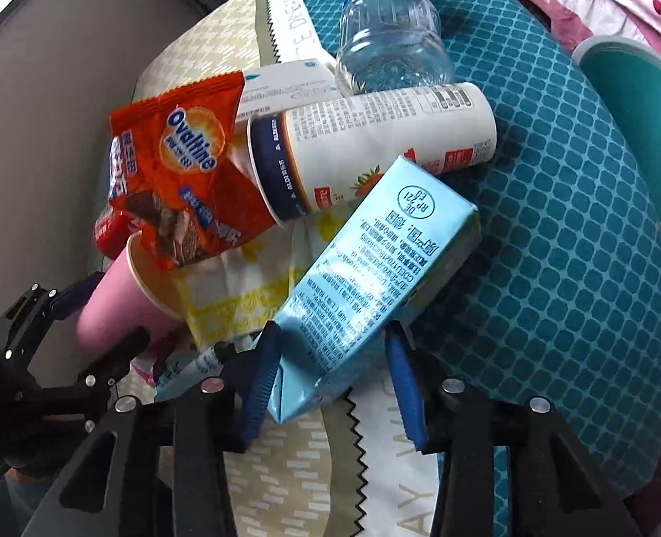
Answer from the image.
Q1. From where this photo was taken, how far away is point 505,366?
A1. 11.0 centimeters

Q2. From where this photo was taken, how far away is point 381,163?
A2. 10.9 centimeters

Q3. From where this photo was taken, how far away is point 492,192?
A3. 12.2 centimeters

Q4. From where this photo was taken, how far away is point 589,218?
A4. 9.9 centimeters

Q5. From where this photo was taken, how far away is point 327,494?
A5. 13.3 centimeters

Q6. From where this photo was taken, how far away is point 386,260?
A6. 10.0 centimeters

